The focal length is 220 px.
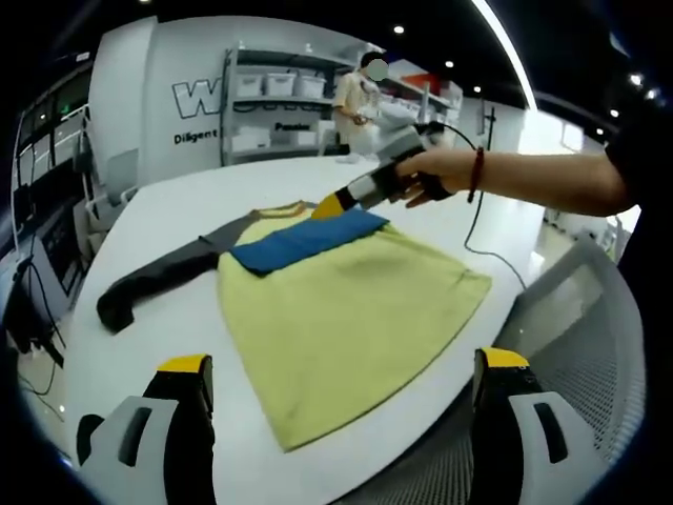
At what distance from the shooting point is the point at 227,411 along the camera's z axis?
137mm

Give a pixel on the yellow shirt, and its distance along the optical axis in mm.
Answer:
(347, 316), 248 mm

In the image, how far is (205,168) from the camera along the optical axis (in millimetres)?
2133

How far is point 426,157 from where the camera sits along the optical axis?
0.25 metres

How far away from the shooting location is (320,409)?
153 mm

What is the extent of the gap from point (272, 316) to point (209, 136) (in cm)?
266.4

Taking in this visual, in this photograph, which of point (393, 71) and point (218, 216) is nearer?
point (218, 216)

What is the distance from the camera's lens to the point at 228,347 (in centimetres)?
19.4

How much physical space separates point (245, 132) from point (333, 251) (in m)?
2.27

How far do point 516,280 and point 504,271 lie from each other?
33 mm

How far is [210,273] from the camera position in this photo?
289 mm

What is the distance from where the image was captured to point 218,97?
180.3 centimetres

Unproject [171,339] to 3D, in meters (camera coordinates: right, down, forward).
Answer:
(-0.191, 0.098, 0.184)

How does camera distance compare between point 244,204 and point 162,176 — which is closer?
point 244,204

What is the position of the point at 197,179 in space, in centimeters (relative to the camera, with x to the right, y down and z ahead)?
(-60.4, -30.4, 76.0)

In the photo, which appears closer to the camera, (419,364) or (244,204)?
(419,364)

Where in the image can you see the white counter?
[168, 209]

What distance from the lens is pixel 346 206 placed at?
12.30 inches

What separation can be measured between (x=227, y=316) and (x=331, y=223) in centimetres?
27.4
